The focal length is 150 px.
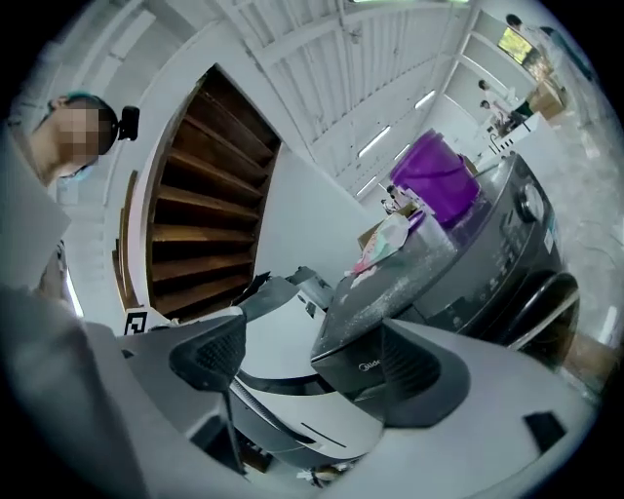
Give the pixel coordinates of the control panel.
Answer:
(517, 229)

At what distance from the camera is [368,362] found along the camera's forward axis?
18.7 centimetres

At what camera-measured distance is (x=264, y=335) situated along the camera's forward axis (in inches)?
16.98

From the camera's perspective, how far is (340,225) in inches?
63.23

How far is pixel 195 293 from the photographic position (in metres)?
1.135

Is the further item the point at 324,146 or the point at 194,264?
the point at 324,146

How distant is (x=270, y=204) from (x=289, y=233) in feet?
1.423

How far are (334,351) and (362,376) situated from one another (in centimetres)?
6.6

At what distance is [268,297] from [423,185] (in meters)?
0.574

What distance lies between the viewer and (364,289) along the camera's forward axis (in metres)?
0.354

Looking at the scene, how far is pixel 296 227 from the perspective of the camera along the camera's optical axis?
1.667 meters

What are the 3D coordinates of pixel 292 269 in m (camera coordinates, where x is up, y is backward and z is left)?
(-0.223, -1.679, 0.238)

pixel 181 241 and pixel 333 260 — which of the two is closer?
pixel 181 241

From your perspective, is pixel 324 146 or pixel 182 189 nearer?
pixel 182 189

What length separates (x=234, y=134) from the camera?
1.072 meters

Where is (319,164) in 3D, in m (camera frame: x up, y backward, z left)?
(1.568, -2.481, -0.101)

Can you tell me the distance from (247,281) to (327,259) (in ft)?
3.496

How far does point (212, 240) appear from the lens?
46.16 inches
